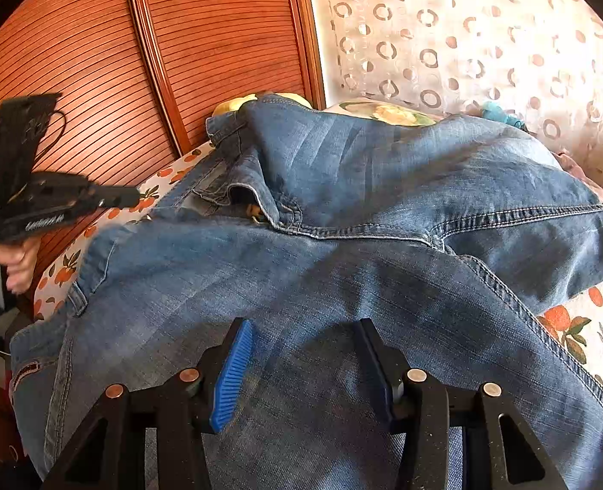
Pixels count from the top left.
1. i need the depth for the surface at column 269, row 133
22.5 cm.
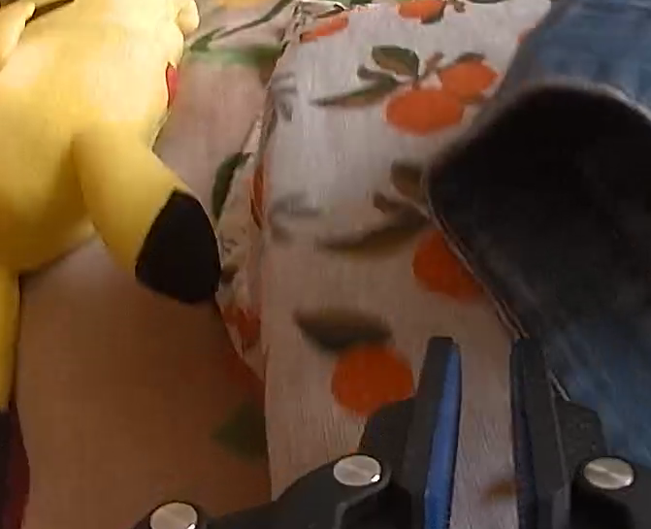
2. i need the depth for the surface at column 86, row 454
40.8 cm.
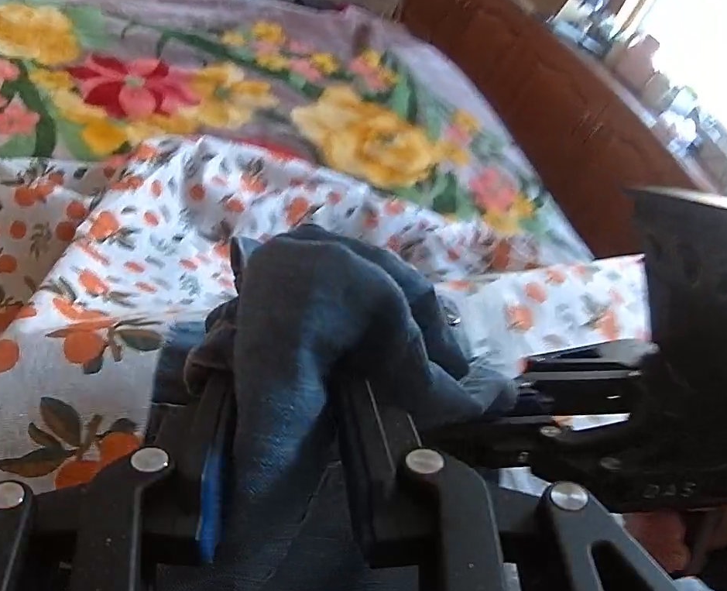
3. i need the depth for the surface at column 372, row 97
99.4 cm.
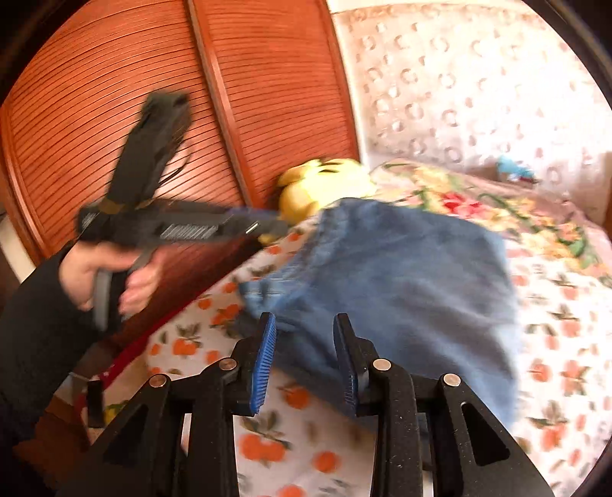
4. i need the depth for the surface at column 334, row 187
77.6 cm.
